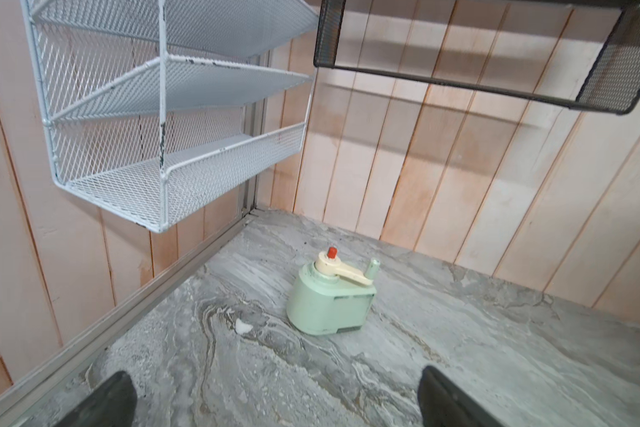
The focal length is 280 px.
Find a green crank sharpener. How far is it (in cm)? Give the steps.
Position in the image: (334, 291)
Edge pixels: (294, 283), (370, 304)
Size in the image = sqrt((370 - 294)^2 + (304 - 283)^2) = 79 px
Real size: about 8.9 cm
Distance = focal length * real size / size in the image = 280 * 8.9 / 79 = 31.5 cm
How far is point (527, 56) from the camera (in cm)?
39.3
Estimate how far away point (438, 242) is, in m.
0.52
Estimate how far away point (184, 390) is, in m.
0.25
